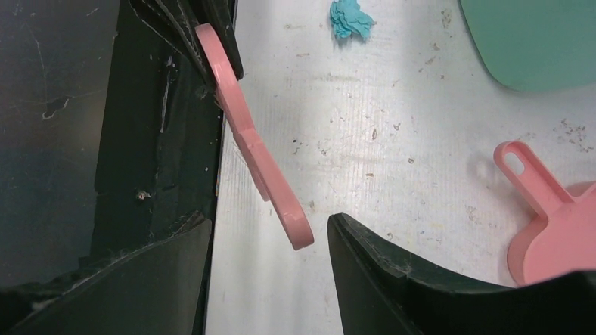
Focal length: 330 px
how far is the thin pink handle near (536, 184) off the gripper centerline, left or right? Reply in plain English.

To be in line with the thin pink handle near (536, 184), the fingertips should slide 234 millimetres to the right.

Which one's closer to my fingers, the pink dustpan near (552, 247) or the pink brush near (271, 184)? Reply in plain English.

Of the pink dustpan near (552, 247) and the pink brush near (271, 184), the one the claw is nearest to is the pink brush.

